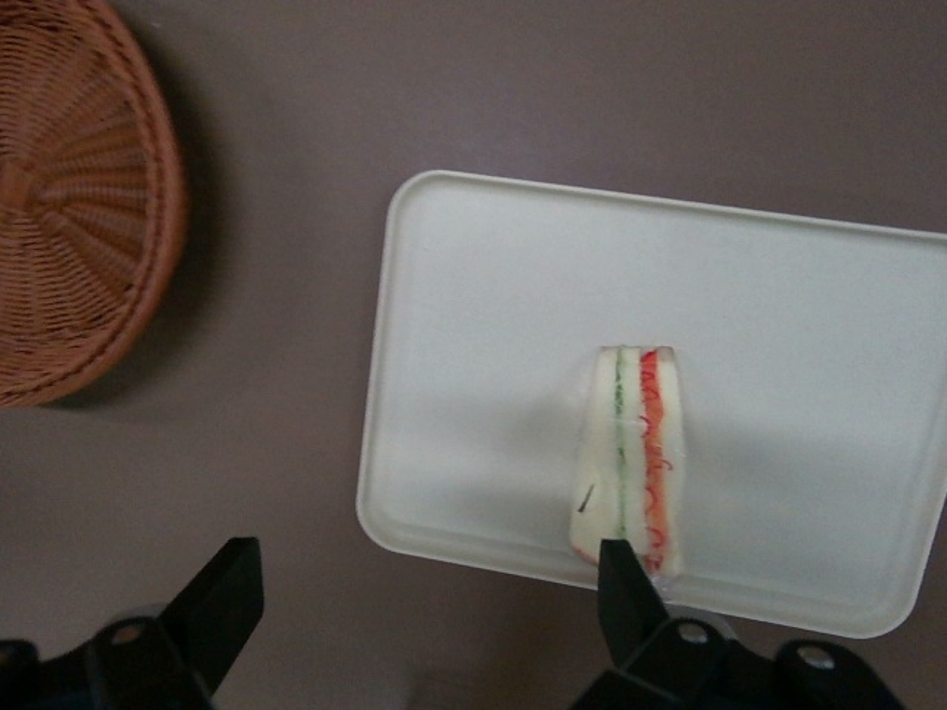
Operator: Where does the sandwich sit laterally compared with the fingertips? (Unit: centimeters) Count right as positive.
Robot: 10.8
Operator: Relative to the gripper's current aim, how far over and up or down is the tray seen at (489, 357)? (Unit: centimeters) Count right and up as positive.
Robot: [2.1, 1.8]
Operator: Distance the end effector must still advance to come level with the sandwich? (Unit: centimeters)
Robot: 18.0
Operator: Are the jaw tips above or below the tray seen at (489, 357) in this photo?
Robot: below
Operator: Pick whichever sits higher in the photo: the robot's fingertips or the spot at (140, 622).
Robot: the robot's fingertips
